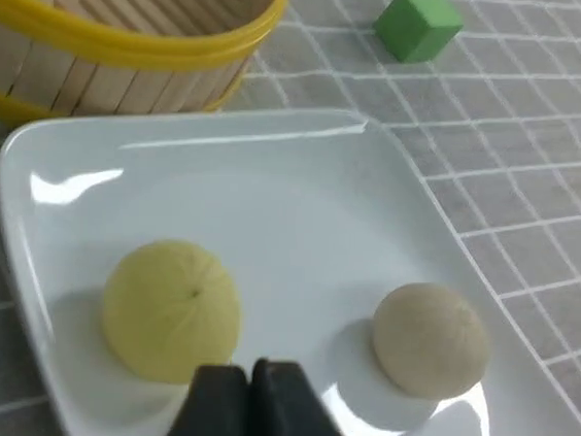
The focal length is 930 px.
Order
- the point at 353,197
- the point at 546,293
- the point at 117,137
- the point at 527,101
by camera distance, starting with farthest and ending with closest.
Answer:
the point at 527,101
the point at 546,293
the point at 353,197
the point at 117,137

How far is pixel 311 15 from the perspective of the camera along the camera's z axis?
592 mm

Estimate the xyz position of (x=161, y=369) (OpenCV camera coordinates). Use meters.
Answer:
(-0.047, 0.055, 0.337)

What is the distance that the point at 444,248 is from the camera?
498mm

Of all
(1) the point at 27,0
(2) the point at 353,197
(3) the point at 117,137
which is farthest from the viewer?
(2) the point at 353,197

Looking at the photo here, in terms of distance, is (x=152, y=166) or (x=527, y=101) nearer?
(x=152, y=166)

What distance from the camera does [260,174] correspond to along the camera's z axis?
18.03 inches

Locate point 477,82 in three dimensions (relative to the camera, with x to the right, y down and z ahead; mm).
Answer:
(128, -93, 650)

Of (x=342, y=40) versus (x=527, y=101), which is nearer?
(x=342, y=40)

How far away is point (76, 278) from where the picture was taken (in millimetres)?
362

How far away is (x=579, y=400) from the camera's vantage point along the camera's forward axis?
1.624 feet

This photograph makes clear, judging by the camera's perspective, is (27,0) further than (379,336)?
No

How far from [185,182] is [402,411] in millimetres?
139

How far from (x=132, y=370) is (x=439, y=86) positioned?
0.34 m

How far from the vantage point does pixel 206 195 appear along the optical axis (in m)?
0.43

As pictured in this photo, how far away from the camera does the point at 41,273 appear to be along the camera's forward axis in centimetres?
35.1

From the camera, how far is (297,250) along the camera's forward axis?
440 mm

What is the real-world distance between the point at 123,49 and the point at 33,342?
12.7cm

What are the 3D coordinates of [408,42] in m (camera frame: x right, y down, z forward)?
(0.075, -0.113, 0.604)

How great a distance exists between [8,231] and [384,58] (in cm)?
33.3

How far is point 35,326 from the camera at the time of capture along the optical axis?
1.065 feet

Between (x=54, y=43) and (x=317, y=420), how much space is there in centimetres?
30.0

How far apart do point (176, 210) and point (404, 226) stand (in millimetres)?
138
